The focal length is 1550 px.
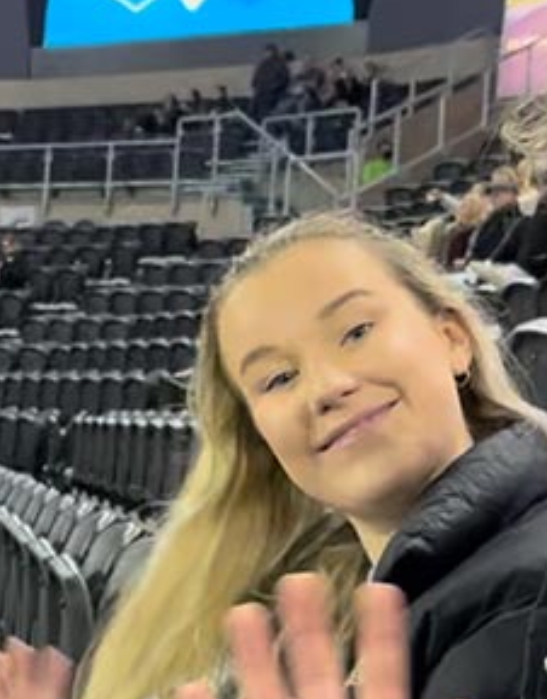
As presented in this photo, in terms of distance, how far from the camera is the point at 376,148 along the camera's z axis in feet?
30.9

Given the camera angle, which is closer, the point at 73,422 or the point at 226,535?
the point at 226,535

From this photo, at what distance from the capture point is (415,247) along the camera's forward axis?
3.78 ft

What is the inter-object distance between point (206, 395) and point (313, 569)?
144 mm

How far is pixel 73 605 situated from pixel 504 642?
1.58 metres

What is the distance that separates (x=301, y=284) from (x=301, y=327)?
0.03 m

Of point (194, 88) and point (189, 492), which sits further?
point (194, 88)

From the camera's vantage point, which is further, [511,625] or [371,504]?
[371,504]

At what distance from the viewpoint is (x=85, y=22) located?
12068 millimetres

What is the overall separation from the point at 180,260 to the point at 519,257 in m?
4.78

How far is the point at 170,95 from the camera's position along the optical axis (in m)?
11.5

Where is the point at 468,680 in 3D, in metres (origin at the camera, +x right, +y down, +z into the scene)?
(0.09, 0.16, 0.75)

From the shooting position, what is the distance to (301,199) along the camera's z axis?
9.27 m

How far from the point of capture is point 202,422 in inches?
43.7

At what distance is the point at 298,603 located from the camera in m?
0.67

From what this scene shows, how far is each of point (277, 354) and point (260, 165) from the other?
858cm

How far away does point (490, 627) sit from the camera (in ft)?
2.51

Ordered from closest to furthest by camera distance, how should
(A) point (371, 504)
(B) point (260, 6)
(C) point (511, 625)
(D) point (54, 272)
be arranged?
(C) point (511, 625)
(A) point (371, 504)
(D) point (54, 272)
(B) point (260, 6)

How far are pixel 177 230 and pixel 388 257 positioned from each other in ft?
27.3

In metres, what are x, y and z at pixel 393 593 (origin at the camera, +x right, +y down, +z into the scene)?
(0.05, 0.10, 0.65)

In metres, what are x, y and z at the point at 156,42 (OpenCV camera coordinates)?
(-0.90, -2.34, 11.90)

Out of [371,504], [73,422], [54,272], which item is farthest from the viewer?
[54,272]

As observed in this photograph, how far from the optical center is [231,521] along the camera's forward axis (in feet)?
3.66
